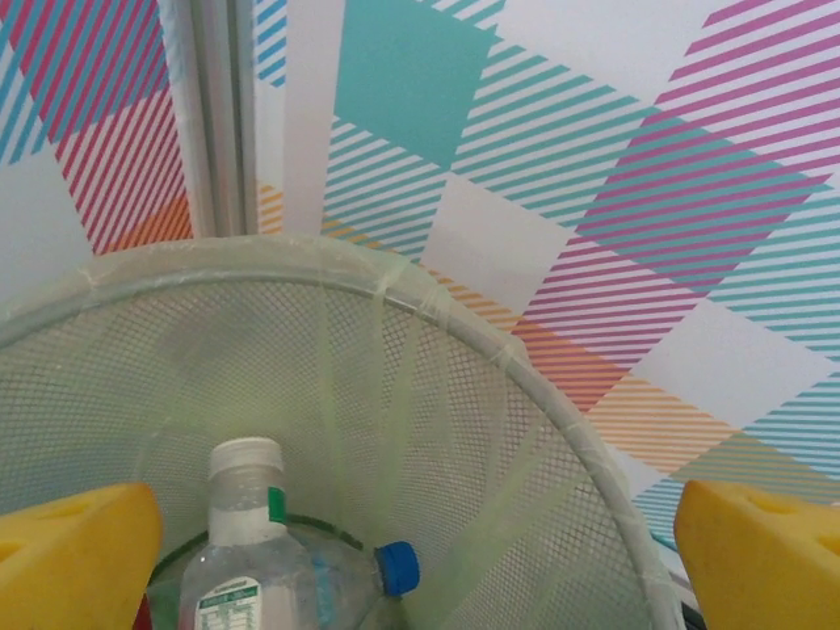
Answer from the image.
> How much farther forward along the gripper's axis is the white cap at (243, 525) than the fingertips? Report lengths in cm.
Approx. 11.2 cm
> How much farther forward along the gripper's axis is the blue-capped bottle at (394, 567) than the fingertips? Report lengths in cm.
Approx. 15.9 cm
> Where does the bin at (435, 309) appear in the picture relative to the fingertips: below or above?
Above
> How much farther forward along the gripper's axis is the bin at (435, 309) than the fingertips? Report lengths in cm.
Approx. 12.7 cm
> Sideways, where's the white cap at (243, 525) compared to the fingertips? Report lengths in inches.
3.3 in to the left
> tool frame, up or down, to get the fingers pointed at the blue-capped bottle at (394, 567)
Down
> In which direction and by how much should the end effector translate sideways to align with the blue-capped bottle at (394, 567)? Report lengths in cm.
1.2 cm to the left
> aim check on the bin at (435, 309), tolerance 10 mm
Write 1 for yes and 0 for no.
0
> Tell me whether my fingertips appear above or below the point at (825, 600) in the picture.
Above
